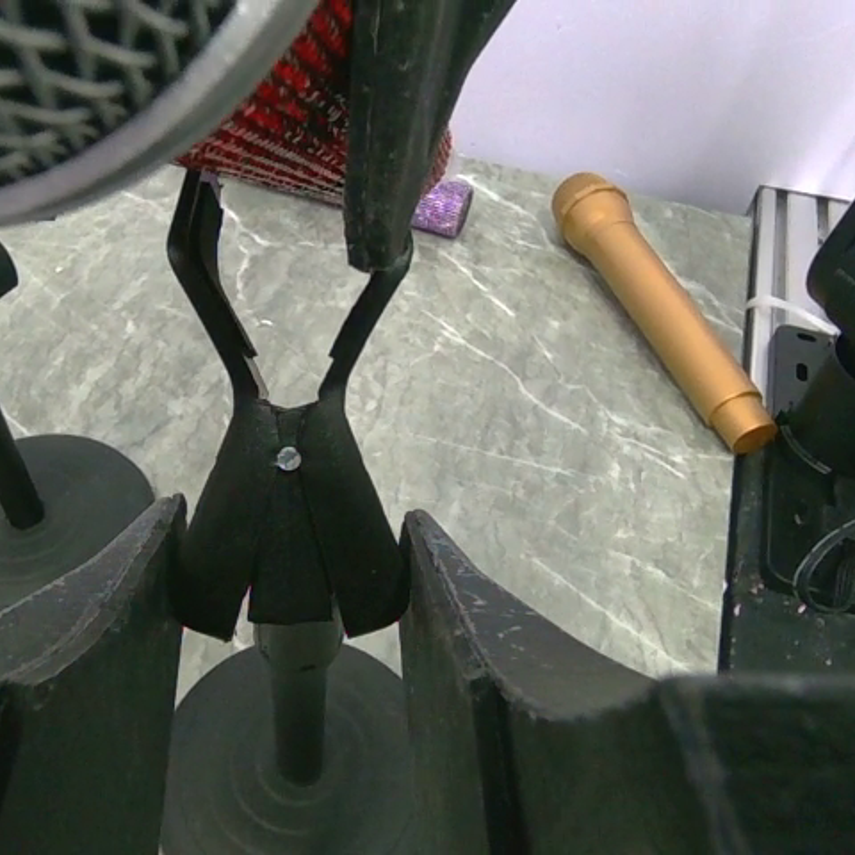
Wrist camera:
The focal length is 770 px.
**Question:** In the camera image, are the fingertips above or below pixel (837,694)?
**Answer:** In the camera image, the fingertips are above pixel (837,694).

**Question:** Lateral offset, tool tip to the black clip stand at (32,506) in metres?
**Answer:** It's 0.130 m to the left.

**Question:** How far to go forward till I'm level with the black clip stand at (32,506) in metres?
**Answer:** Estimated 0.110 m.

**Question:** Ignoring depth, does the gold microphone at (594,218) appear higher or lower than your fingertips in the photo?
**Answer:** The gold microphone at (594,218) is higher in the photo.

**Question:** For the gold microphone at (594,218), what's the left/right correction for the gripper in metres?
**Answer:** Should be 0.174 m to the right.

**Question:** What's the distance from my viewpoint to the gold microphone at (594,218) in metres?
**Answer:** Somewhere near 0.505 m.

